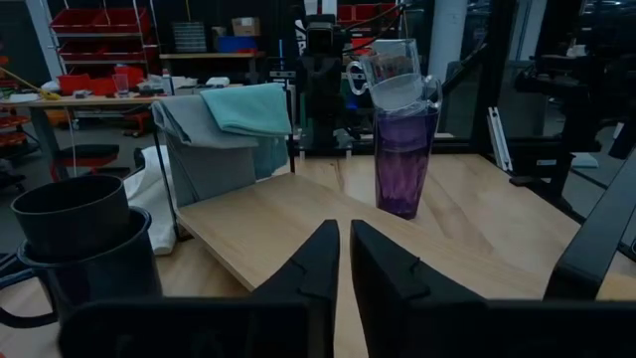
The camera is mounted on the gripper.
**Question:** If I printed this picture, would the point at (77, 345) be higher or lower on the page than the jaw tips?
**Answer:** Lower.

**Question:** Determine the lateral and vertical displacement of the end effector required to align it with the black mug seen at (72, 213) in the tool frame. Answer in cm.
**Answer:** Left by 20.4 cm, down by 5.2 cm.

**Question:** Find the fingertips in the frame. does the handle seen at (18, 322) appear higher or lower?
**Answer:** Lower.

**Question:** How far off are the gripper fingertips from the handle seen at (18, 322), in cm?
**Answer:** 37.3 cm.

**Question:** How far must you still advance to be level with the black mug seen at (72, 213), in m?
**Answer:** 0.127 m.

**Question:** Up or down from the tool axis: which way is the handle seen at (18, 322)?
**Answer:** Down.

